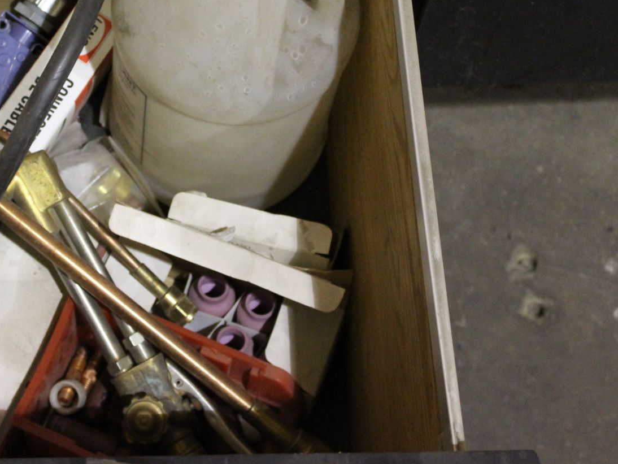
In this picture, how far from the camera is the white cardboard box located at [256, 264] in millimeters? Digits only.
1016
Which is farther away in this picture, the point at [123, 244] or the black rubber hose located at [47, 79]?
point at [123, 244]
Depth estimate for the copper tube located at [88, 274], please. In millimeters, please. Digits only.
984
Which is nearest the camera out of the point at [338, 11] and the point at [563, 21]?
point at [338, 11]
I'd like the distance from the camera to the white plastic gallon jug. In millimeters, please. Digits only.
943
please estimate depth for the point at [138, 261]
In millimeters, please. Digits only.
1039
Give the 3D distance separating the black rubber hose located at [47, 79] and the copper tube located at [88, 274]. In millimeters, please. Digits only.
149
